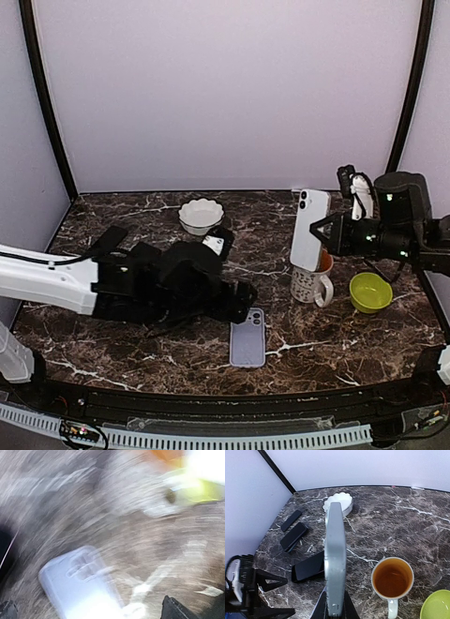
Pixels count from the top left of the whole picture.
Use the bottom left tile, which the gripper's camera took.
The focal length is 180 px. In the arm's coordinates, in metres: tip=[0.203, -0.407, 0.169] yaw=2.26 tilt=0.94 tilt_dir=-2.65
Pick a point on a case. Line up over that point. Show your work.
Case: pixel (85, 594)
Where the gripper would land: (60, 608)
Error right in the picture ≈ 0.035 m
Error up in the picture ≈ 0.020 m
Picture right, in the arm's axes = (cos(yaw), sin(yaw)) = (cos(2.26), sin(2.26)) = (-0.636, 0.772)
Picture up, in the arm's axes = (-sin(yaw), cos(yaw)) = (-0.772, -0.636)
Move = error right × picture right + error up × picture up = 0.035 × (-0.636, 0.772) + 0.020 × (-0.772, -0.636) = (-0.038, 0.014) m
Target = tip + move = (0.203, -0.407) + (-0.038, 0.014) = (0.165, -0.393) m
Length of the move = √((-0.038)² + 0.014²) = 0.040 m
Lined up before moving (within 0.02 m)? 0.040 ≥ 0.02, so no
